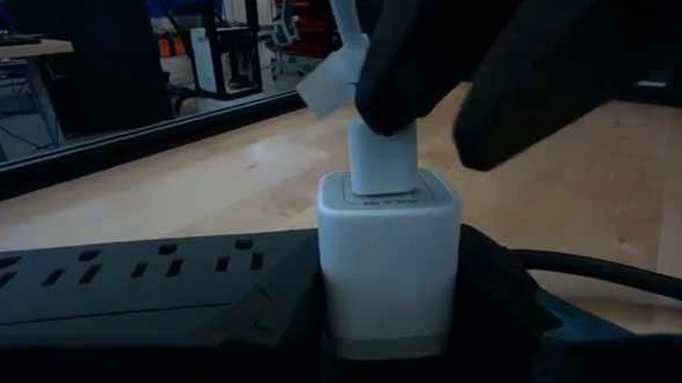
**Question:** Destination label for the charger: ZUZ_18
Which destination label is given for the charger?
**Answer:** The charger's destination label is ZUZ_18.

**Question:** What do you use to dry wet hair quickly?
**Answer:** A hair dryer

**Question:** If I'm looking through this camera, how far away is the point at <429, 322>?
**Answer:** The point at <429, 322> sits 8.4cm from the camera.

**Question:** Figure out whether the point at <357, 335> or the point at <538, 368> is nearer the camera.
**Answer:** Comparing how far the point at <538, 368> and the point at <357, 335> are from the camera, the nearer is the point at <538, 368>.

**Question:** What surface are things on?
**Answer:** They are on a light wooden surface.

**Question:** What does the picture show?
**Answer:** Dark gripper fingers are at a white cable connector on top of a white charger block, next to a black power strip.

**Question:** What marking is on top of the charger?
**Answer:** There is small grey printing on its top face.

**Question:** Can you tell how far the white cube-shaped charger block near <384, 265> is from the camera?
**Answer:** The white cube-shaped charger block near <384, 265> appears at a camera distance of 8.3cm.

